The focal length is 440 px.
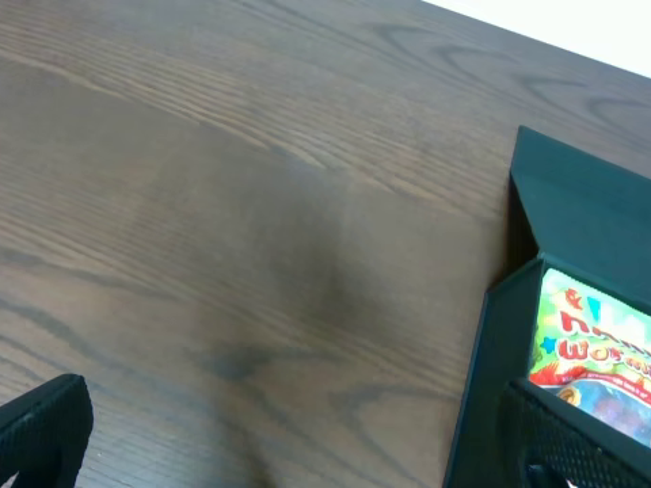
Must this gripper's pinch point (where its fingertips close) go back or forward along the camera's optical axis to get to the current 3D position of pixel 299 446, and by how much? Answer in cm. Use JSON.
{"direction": "forward", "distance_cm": 22.6}

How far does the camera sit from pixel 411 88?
0.53m

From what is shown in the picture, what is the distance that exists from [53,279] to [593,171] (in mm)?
569

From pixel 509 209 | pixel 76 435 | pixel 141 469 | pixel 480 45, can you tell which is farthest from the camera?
pixel 480 45

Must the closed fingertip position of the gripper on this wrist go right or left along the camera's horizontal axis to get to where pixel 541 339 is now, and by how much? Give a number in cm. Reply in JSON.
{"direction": "right", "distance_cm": 16.1}

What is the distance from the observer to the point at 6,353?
0.30 meters

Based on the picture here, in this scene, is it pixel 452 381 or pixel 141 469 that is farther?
pixel 452 381

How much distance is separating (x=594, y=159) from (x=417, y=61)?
0.24 metres

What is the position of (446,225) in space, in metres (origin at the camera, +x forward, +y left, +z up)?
(0.446, -0.119, 0.018)

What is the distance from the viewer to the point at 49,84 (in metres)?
0.42

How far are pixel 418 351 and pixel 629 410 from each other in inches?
5.67

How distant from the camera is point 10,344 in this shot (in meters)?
0.31

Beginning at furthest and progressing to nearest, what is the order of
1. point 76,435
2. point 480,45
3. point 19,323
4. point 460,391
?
point 480,45
point 460,391
point 19,323
point 76,435

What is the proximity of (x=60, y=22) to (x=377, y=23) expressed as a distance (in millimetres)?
382

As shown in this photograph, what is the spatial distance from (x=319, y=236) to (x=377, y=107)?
0.19 m

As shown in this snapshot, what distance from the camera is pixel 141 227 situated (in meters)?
0.38

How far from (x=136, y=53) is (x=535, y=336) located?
0.47m

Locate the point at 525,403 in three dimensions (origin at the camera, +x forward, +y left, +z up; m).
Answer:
(0.088, -0.038, -0.031)

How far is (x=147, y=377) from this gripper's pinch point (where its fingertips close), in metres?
0.27

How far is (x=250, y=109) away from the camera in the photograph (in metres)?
0.46

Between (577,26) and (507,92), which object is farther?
(577,26)

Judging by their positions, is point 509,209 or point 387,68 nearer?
point 509,209

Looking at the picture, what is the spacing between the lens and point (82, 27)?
471mm

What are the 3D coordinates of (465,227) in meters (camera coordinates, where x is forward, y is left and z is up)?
(0.451, -0.138, 0.017)

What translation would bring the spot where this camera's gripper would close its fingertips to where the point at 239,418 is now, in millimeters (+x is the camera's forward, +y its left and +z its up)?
(226, 56, -95)

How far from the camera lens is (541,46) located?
0.63m

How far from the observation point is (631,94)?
0.61m
